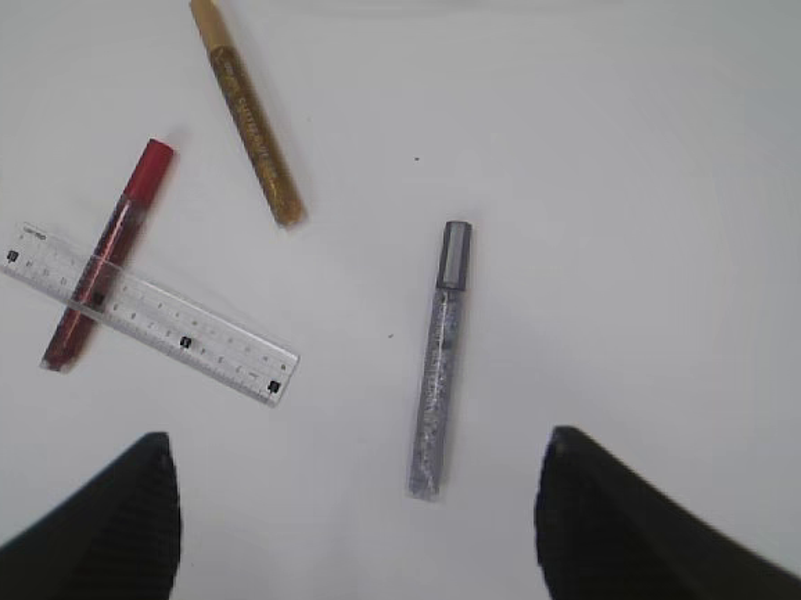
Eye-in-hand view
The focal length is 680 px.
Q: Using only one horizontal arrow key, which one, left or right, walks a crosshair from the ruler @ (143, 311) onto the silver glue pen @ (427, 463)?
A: right
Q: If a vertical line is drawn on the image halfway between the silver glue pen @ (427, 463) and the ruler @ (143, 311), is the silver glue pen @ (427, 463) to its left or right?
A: right
